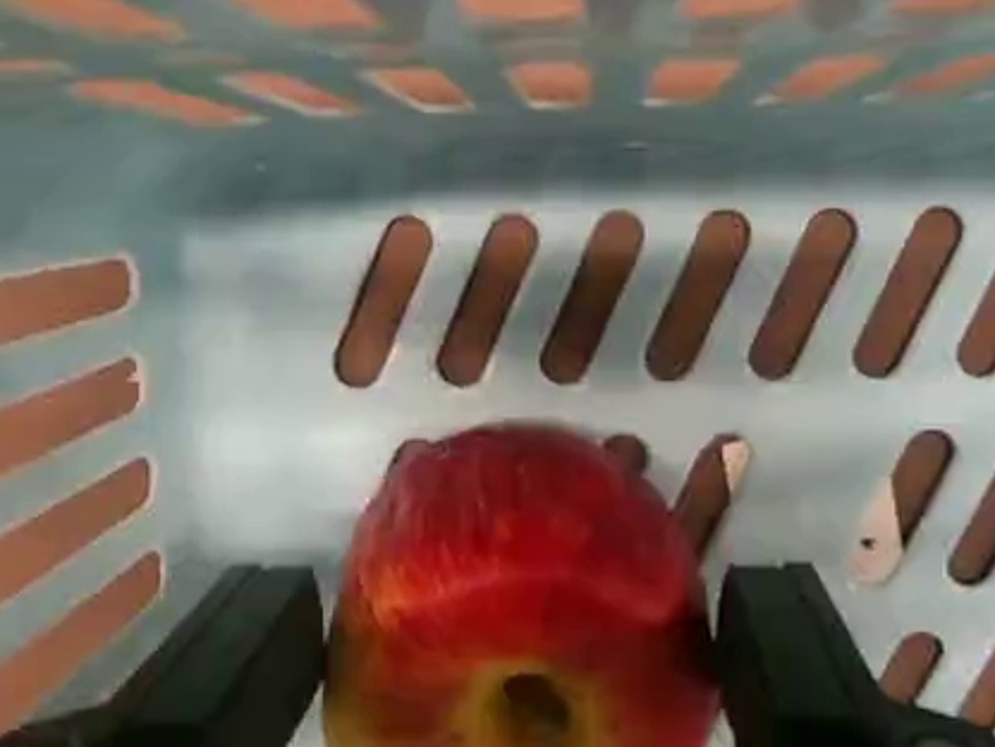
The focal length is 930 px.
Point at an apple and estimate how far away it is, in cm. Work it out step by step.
Position in the image: (525, 700)
Endpoints: (328, 641), (709, 641)
Apparent span = 709 - 328 = 381 px
Real span ~ 5.6 cm
Depth = focal length * real span / apparent span = 930 * 5.6 / 381 = 13.7 cm
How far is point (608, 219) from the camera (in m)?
0.190
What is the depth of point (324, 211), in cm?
19.0
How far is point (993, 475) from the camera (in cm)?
19.7
